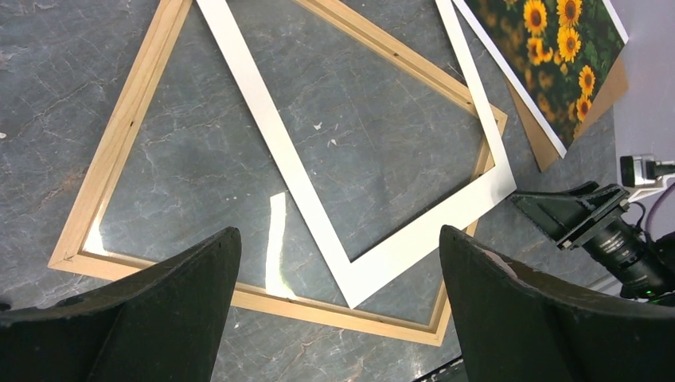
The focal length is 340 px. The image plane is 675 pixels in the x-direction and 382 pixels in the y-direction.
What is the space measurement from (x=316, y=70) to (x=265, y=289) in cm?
24.2

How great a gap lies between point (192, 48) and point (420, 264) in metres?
0.360

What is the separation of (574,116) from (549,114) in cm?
6.7

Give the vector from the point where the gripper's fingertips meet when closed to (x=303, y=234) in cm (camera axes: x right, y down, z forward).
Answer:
(-4.2, 2.8, 23.1)

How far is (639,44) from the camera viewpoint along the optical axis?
0.624 m

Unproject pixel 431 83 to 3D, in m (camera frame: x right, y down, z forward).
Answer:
(0.113, -0.140, 0.442)

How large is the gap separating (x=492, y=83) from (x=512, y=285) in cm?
48.1

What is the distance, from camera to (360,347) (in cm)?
41.9

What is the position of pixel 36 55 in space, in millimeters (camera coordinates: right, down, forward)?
(-245, -110, 273)

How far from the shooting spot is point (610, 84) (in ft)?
2.052

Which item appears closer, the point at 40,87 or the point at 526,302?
the point at 526,302

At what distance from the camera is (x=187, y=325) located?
98 mm

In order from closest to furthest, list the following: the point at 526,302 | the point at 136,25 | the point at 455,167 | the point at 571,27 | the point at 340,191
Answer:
1. the point at 526,302
2. the point at 136,25
3. the point at 340,191
4. the point at 455,167
5. the point at 571,27

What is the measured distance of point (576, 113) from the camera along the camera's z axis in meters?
0.584

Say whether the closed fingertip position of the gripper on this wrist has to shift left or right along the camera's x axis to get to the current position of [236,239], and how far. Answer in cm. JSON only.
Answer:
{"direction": "left", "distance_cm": 4.3}

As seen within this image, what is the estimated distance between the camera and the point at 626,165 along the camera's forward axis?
1.439 ft

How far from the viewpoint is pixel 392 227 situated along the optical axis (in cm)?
43.2

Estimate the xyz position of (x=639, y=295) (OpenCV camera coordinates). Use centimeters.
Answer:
(37.3, 13.0, 42.8)

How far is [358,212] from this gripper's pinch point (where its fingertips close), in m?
0.260

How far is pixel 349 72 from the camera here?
15.51 inches

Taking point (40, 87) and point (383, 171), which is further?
point (383, 171)

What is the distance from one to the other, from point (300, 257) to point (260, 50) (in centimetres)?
22.1

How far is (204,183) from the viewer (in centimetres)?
33.2

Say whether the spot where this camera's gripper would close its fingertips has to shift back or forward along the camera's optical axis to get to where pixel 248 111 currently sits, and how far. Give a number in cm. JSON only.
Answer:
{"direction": "forward", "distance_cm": 19.8}

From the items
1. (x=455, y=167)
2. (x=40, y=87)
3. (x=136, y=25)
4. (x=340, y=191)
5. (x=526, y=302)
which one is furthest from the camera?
(x=455, y=167)

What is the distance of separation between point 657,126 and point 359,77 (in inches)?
23.52

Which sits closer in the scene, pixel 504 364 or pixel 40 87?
pixel 504 364
